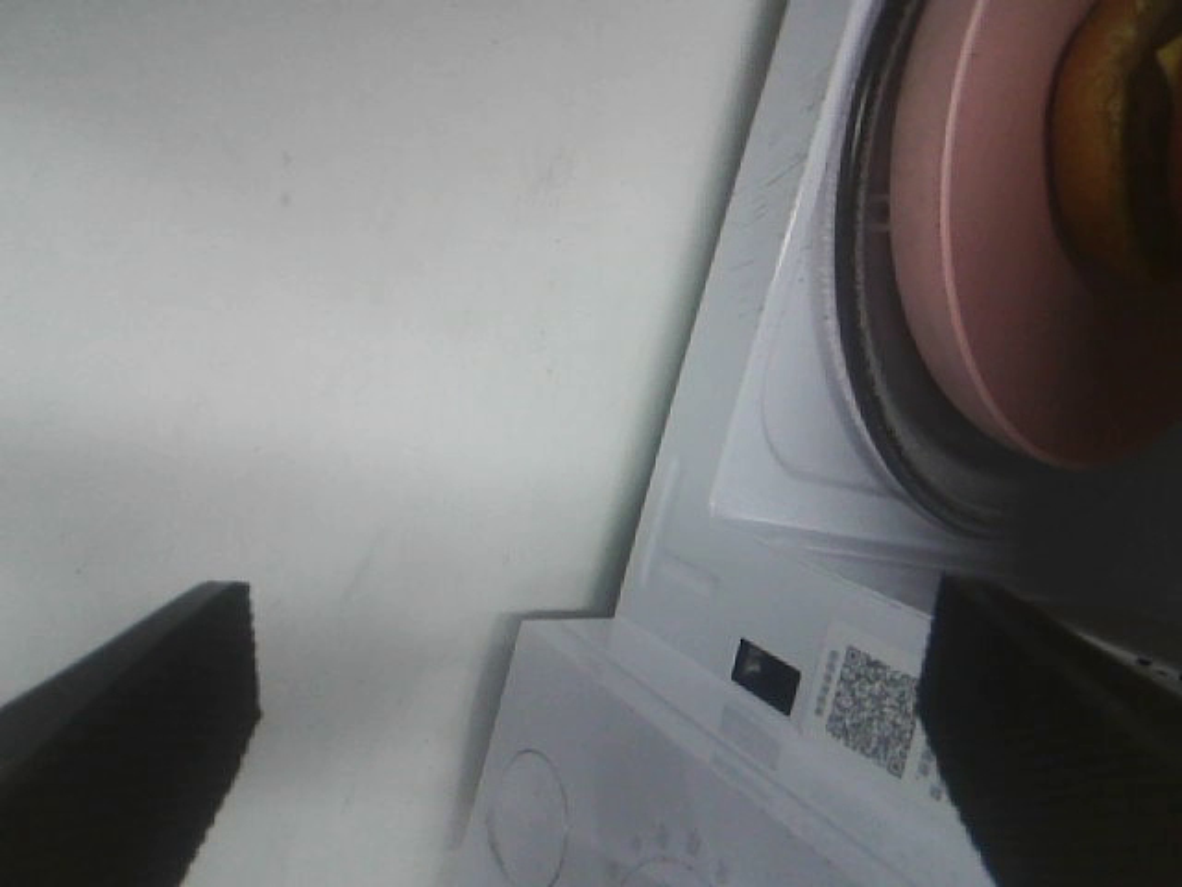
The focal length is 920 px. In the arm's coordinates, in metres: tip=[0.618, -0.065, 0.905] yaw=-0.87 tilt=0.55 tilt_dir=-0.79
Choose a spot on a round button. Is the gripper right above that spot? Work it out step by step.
Round button: pixel (527, 814)
Spot straight below the gripper: (277, 368)
Gap right in the image ≈ 0.047 m
Gap up in the image ≈ -0.127 m
Image right, in the arm's axes = (cos(yaw), sin(yaw)) = (cos(-0.87), sin(-0.87)) = (0.645, -0.764)
Image up, in the arm's axes = (-sin(yaw), cos(yaw)) = (0.764, 0.645)
Move = gap right · image right + gap up · image up = 0.047 · (0.645, -0.764) + (-0.127) · (0.764, 0.645) = (-0.067, -0.118) m
Goal = tip + move = (0.618, -0.065) + (-0.067, -0.118) = (0.551, -0.183) m
Distance to move = √((-0.067)² + (-0.118)²) = 0.136 m
Lined up (within 0.02 m)? 0.136 ≥ 0.02, so no
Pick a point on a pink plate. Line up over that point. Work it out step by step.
Pink plate: pixel (1061, 370)
Spot straight below the gripper: (277, 368)
Gap right in the image ≈ 0.247 m
Gap up in the image ≈ -0.019 m
Image right, in the arm's axes = (cos(yaw), sin(yaw)) = (cos(-0.87), sin(-0.87)) = (0.645, -0.764)
Image up, in the arm's axes = (-sin(yaw), cos(yaw)) = (0.764, 0.645)
Move = gap right · image right + gap up · image up = 0.247 · (0.645, -0.764) + (-0.019) · (0.764, 0.645) = (0.145, -0.201) m
Goal = tip + move = (0.618, -0.065) + (0.145, -0.201) = (0.763, -0.266) m
Distance to move = √(0.145² + (-0.201)²) = 0.248 m
Lined up already (within 0.02 m)? 0.248 ≥ 0.02, so no
